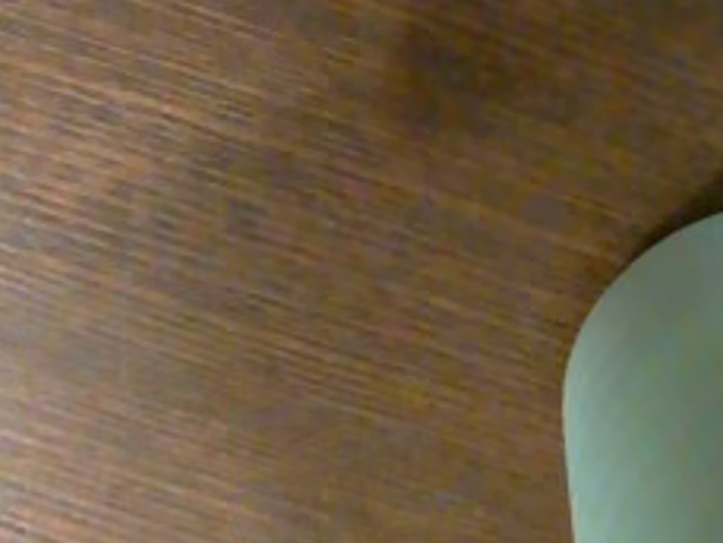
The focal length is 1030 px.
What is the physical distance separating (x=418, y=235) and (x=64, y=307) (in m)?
0.052

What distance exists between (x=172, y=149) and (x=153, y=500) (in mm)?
58

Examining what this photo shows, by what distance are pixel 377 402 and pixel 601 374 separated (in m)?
0.040

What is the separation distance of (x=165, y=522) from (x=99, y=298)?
1.59 inches

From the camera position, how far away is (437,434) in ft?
0.522

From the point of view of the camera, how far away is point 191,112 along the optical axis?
138 mm

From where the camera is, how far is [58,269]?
0.485 ft

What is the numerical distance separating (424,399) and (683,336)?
0.169 ft

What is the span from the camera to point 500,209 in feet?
0.469

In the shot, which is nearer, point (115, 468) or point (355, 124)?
point (355, 124)

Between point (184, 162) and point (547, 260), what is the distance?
0.053m

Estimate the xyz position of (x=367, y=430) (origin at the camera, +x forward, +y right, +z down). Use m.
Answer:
(0.159, 0.001, 0.024)

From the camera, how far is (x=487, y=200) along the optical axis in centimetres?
14.3

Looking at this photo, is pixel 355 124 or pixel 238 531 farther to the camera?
pixel 238 531

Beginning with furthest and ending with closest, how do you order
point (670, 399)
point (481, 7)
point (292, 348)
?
point (292, 348) → point (481, 7) → point (670, 399)

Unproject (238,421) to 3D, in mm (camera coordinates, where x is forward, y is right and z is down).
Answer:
(158, -18, 23)

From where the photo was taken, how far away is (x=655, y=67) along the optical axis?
0.440 feet

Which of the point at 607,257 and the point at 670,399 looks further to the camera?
the point at 607,257

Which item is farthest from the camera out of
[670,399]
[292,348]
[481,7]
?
[292,348]

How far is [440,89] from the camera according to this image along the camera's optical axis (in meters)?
0.136

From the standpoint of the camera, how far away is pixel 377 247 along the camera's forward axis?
14.6 centimetres

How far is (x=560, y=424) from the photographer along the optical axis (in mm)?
158

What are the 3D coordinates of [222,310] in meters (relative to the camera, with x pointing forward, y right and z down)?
(0.151, -0.020, 0.006)
